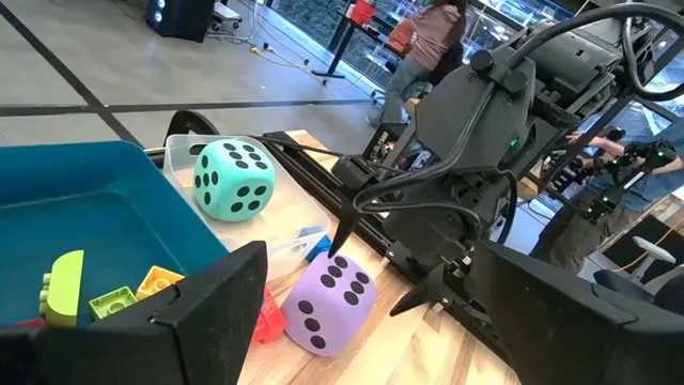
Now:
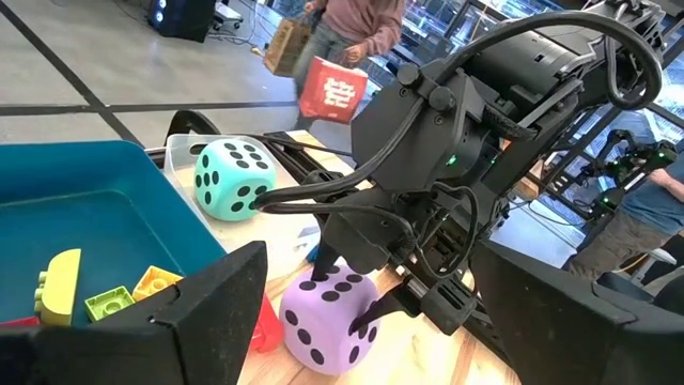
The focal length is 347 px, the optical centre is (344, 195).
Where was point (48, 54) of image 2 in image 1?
[47, 54]
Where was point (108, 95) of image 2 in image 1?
[107, 96]
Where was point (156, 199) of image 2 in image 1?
[157, 200]
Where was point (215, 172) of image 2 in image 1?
[214, 173]
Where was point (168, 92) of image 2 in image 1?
[167, 92]
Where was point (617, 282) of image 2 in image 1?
[616, 282]
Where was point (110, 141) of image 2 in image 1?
[109, 142]
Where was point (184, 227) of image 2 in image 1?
[185, 227]
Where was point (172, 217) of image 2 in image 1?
[173, 218]
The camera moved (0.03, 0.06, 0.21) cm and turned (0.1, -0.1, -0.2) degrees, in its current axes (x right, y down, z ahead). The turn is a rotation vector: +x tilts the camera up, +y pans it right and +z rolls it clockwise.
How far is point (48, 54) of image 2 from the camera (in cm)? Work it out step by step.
Same point in image 1: (47, 54)
Lens distortion: small
Without the rotation = (47, 54) rotated by (-0.1, 0.1, 0.2) degrees = (49, 54)
Disparity in x = 49 - 48 = 1 px, too small to triangulate
Depth by eye ~ 206.3 cm
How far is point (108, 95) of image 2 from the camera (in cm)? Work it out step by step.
Same point in image 1: (107, 96)
Lens distortion: small
Without the rotation = (107, 96) rotated by (-0.1, 0.1, 0.2) degrees = (108, 96)
Disparity in y = 96 - 95 = 1 px, too small to triangulate
Depth by eye ~ 202.9 cm
